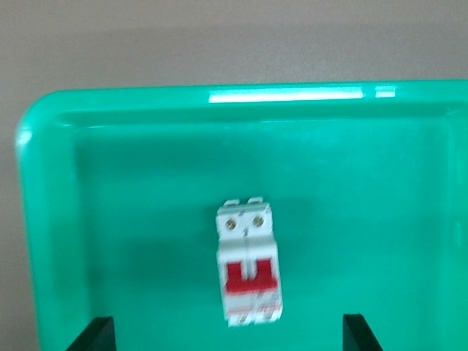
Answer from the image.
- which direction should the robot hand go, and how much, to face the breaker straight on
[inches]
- 0.3 inches to the right, 0.3 inches up
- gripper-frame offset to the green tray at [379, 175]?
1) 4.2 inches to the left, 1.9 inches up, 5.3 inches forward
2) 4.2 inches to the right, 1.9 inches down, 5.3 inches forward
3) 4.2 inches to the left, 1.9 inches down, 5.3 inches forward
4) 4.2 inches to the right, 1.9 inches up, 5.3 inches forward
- 4
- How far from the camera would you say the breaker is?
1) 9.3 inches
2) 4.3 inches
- 1
